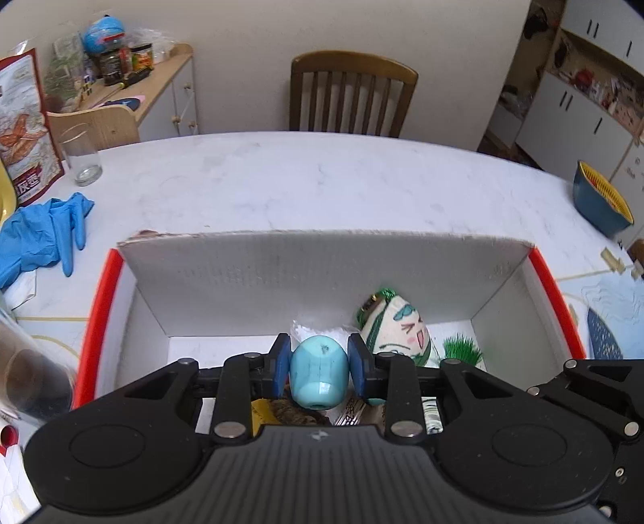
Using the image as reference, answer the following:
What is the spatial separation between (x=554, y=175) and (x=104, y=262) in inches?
103.68

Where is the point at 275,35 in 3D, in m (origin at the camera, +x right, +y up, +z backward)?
(-0.138, 0.759, -0.758)

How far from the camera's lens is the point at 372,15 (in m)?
0.735

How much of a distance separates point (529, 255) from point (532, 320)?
48mm

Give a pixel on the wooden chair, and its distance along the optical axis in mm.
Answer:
(350, 63), 824 mm

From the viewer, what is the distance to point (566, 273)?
32.9 cm

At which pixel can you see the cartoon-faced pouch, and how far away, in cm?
(405, 329), 18.1 cm

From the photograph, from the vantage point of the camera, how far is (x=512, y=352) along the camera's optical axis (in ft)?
0.651

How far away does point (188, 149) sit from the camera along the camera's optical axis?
386mm

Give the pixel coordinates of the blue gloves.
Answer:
(40, 238)

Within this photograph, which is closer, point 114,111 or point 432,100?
point 114,111

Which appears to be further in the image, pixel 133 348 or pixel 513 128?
pixel 513 128

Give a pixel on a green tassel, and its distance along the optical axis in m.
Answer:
(463, 349), 0.236 m

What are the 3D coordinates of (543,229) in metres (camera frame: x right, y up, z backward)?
(0.360, 0.063, -0.382)

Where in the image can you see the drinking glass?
[83,157]

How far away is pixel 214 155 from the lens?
0.381 meters

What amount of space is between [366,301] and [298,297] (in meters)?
0.049

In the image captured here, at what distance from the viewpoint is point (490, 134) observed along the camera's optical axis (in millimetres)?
2400

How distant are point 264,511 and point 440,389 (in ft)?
0.241

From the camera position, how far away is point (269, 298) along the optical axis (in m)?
0.193

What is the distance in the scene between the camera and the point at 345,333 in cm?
23.8

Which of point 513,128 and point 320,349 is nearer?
point 320,349
